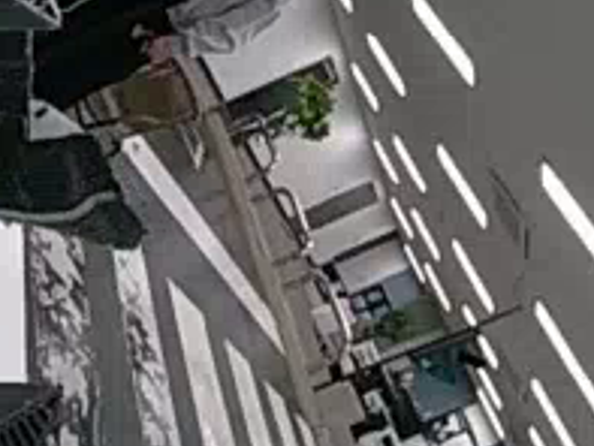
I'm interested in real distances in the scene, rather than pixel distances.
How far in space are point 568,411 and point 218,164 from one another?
16.226 ft

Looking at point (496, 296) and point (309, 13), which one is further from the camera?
point (309, 13)

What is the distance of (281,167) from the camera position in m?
9.399

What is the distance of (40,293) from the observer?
2394 millimetres

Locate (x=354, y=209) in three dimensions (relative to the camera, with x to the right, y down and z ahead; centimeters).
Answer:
(82.0, -19.9, 940.8)

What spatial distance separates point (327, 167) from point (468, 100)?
3.676m

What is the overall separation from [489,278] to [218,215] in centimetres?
341.7

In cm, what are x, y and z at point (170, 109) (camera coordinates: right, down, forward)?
(-51.5, -46.1, 265.1)

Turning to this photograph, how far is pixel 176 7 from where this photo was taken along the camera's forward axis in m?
2.137

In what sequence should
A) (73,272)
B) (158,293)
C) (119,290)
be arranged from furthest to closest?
(158,293) → (119,290) → (73,272)

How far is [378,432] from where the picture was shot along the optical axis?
31.183 feet

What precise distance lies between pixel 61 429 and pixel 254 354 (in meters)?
3.608

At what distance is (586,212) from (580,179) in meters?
0.265

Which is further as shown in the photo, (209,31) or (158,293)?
(158,293)

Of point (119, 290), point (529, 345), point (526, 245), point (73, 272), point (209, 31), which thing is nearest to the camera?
point (209, 31)

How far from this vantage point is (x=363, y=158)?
9.420m

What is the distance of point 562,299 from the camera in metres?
5.917

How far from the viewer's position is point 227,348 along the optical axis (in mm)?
4834

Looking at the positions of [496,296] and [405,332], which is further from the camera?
[405,332]

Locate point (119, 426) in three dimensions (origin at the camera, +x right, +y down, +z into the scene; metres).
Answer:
(-0.694, 0.794, 2.574)

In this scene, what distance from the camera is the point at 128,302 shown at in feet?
10.588

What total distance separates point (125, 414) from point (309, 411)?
14.887 ft

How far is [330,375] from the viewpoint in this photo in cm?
748.5
